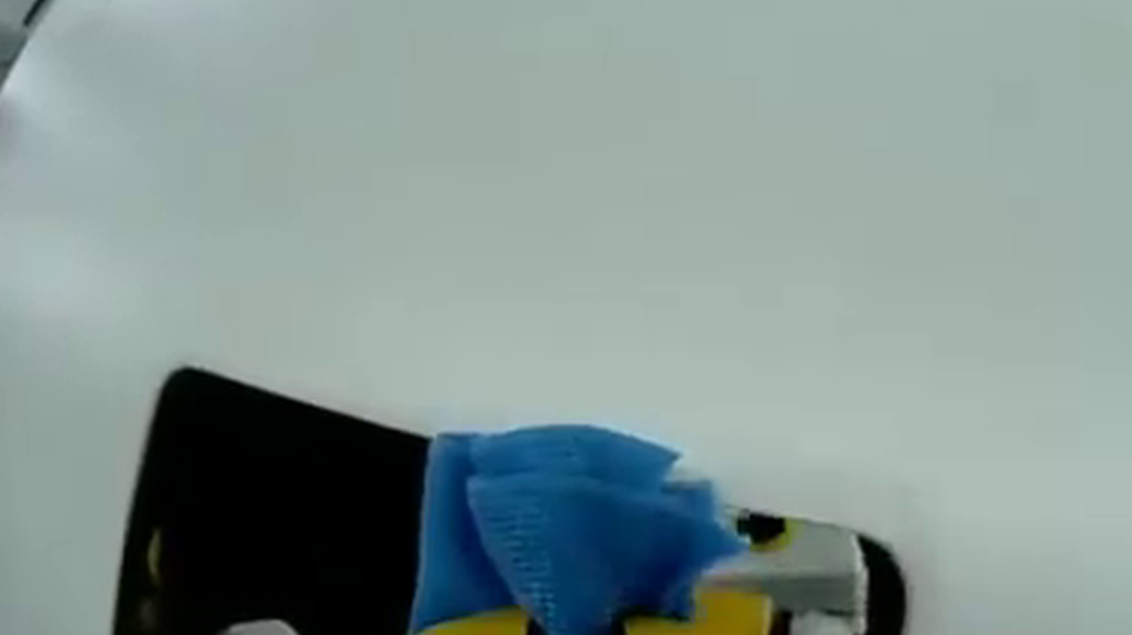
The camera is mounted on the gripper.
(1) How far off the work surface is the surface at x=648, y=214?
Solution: 0.00 m
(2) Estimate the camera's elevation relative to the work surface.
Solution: 0.14 m
